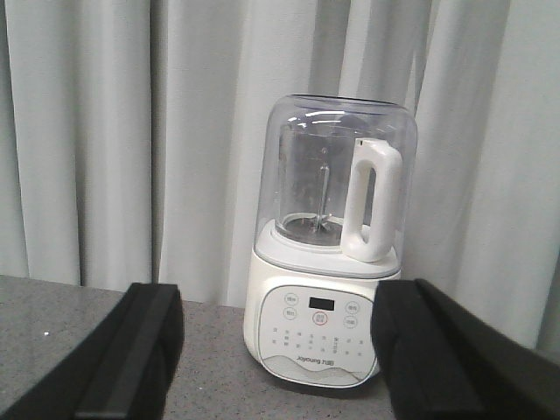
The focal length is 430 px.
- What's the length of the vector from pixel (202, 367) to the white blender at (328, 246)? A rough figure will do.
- Approx. 9 in
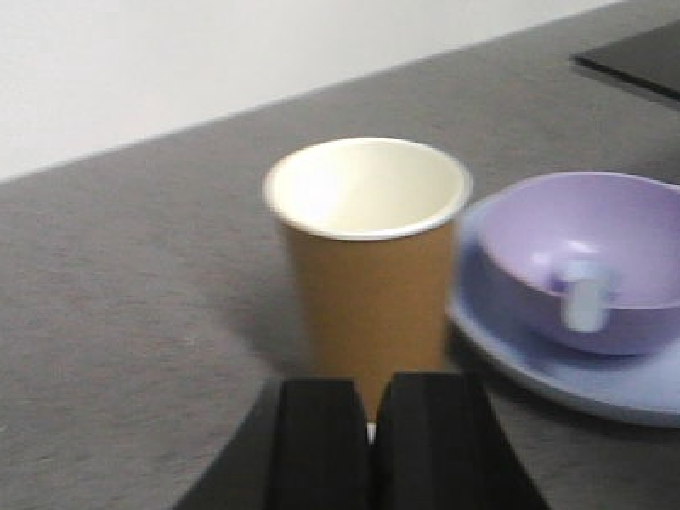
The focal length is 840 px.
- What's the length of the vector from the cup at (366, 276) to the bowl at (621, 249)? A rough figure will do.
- Approx. 9 in
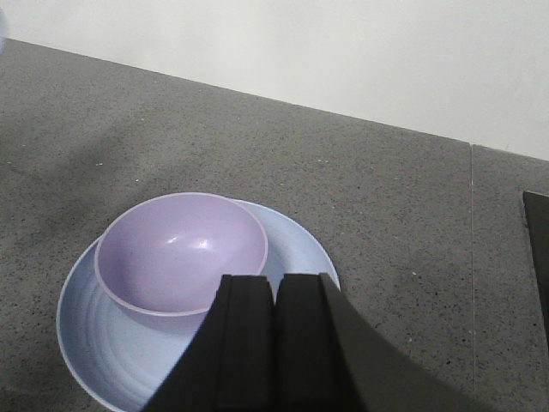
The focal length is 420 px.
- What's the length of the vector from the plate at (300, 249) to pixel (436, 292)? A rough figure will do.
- Approx. 5 in
